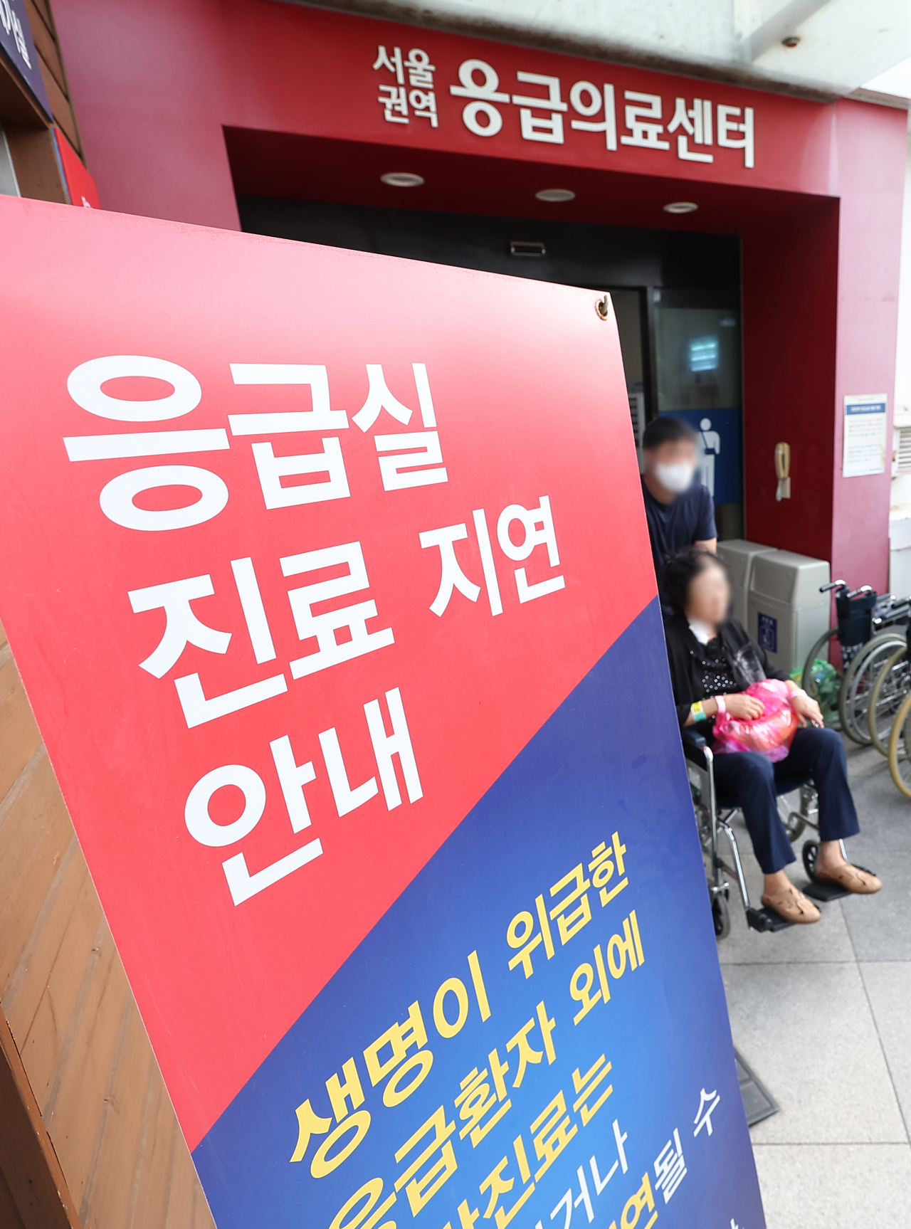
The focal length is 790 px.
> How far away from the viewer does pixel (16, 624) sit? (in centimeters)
83.1
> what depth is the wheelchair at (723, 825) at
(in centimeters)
247.5
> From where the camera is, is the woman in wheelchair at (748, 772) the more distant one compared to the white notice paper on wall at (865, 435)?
Nope
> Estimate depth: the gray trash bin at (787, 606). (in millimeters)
3767
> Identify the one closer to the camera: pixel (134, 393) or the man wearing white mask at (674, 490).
pixel (134, 393)
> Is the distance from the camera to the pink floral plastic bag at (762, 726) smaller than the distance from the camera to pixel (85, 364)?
Nope
